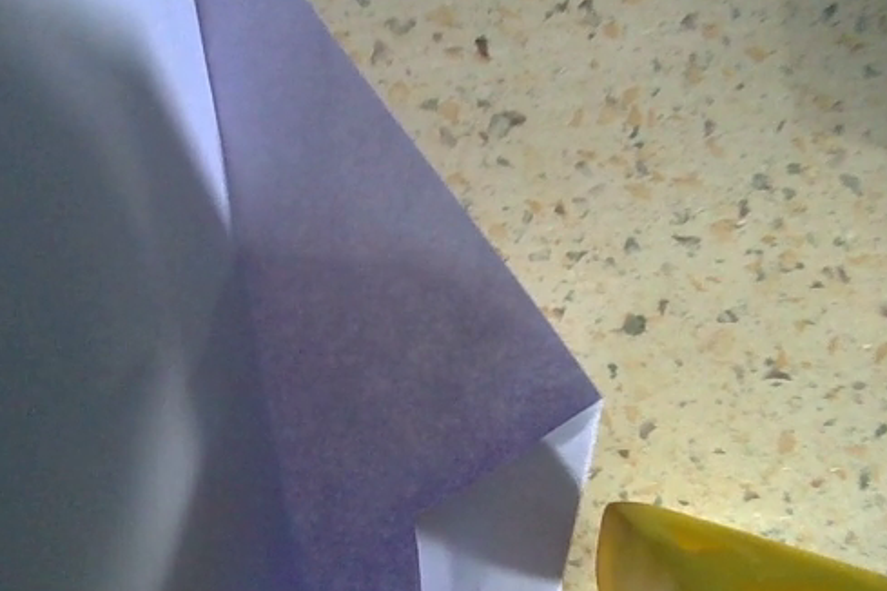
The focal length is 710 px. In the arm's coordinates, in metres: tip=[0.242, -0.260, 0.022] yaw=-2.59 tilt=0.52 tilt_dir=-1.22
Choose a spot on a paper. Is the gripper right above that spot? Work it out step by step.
Paper: pixel (193, 388)
Spot straight below the gripper: (390, 518)
Error right in the picture ≈ -0.028 m
Error up in the picture ≈ 0.019 m
Picture right, in the arm's axes = (cos(yaw), sin(yaw)) = (cos(-2.59), sin(-2.59)) = (-0.852, -0.524)
Picture up, in the arm's axes = (-sin(yaw), cos(yaw)) = (0.524, -0.852)
Move = error right × picture right + error up × picture up = -0.028 × (-0.852, -0.524) + 0.019 × (0.524, -0.852) = (0.034, -0.002) m
Goal = tip + move = (0.242, -0.260) + (0.034, -0.002) = (0.276, -0.262) m
Length of the move = √(0.034² + (-0.002)²) = 0.034 m
Lined up (within 0.02 m)? 0.034 ≥ 0.02, so no
